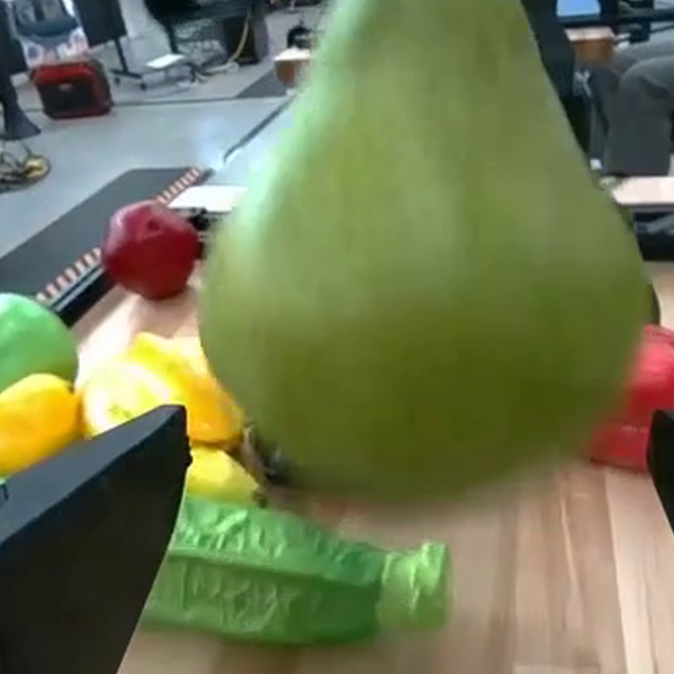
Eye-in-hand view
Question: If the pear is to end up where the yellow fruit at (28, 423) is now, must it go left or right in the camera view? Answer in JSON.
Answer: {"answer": "left"}

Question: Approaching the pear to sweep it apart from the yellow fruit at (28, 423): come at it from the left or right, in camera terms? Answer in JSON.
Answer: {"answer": "left"}

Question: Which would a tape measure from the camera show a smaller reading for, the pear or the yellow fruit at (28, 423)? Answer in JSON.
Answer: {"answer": "the pear"}

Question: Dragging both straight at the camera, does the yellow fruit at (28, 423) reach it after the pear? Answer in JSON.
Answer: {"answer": "yes"}

